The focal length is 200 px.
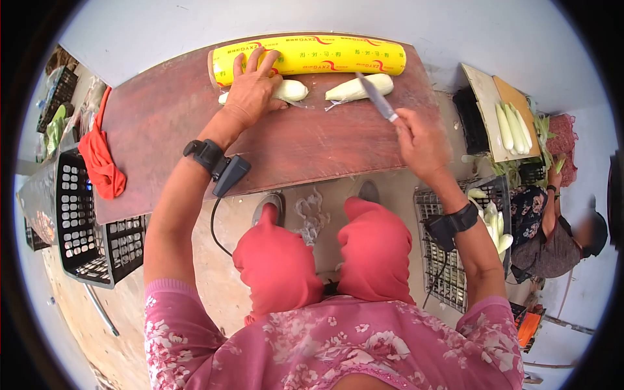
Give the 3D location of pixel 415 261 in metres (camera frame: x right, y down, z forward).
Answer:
(0.413, 0.259, 0.764)

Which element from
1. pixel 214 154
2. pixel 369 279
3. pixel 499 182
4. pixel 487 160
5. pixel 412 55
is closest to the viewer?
pixel 214 154

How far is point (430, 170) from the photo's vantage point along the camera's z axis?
0.880 feet

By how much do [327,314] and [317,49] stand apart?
442mm

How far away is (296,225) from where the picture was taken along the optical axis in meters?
0.660

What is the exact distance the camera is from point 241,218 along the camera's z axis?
2.071 ft

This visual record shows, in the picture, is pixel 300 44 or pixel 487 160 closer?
pixel 300 44

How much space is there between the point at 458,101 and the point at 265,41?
105.0 cm

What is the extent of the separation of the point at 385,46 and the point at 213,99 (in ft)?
1.259

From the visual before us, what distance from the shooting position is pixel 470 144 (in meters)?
0.810

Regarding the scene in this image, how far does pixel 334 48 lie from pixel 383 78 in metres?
0.125

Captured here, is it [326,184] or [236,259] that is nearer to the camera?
[236,259]

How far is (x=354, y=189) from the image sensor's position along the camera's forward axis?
69.2cm

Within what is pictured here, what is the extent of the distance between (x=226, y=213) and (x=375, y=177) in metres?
0.545

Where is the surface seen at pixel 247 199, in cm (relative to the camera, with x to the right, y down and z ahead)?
(-23.8, -0.3, 63.1)

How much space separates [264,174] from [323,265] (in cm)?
42.7

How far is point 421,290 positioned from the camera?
0.758 meters

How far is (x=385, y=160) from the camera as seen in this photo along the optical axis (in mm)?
409

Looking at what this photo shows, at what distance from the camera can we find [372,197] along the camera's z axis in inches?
26.91

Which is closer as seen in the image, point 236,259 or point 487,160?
point 236,259

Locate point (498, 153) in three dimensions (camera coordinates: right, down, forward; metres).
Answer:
(0.667, -0.178, 0.500)

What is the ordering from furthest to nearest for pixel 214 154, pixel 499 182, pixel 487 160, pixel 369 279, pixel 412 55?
pixel 487 160 → pixel 499 182 → pixel 412 55 → pixel 369 279 → pixel 214 154

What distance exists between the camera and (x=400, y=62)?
0.341m
